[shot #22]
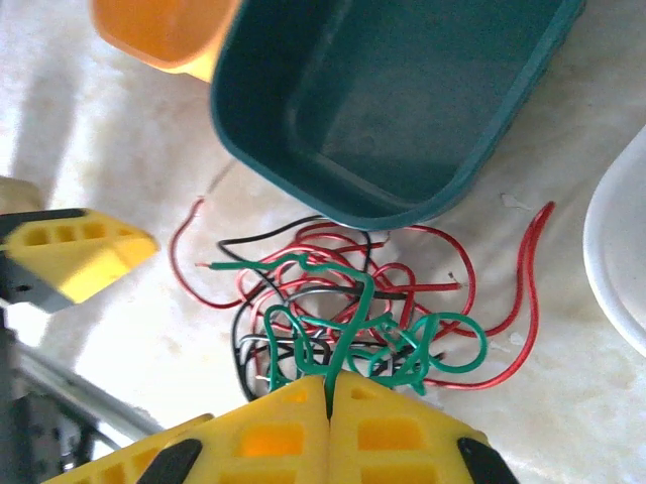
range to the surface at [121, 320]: 35.8 cm
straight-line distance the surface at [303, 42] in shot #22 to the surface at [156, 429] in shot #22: 32.2 cm
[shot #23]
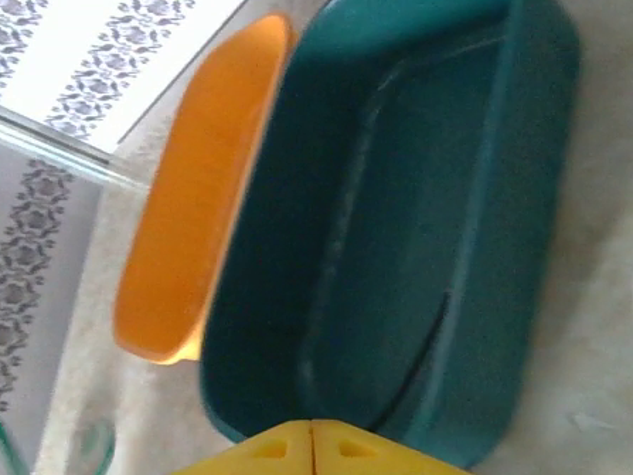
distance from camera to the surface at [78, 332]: 69.7 cm
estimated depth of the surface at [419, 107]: 32.2 cm
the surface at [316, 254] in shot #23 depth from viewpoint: 33.3 cm
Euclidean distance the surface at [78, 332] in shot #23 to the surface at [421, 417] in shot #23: 62.5 cm
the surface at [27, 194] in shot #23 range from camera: 82.8 cm
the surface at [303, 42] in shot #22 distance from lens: 26.4 cm
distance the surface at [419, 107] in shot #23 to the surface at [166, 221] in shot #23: 23.7 cm
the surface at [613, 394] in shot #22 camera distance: 18.4 cm
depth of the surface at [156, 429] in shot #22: 32.8 cm
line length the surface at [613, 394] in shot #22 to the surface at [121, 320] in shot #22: 36.3 cm
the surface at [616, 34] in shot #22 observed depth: 19.4 cm
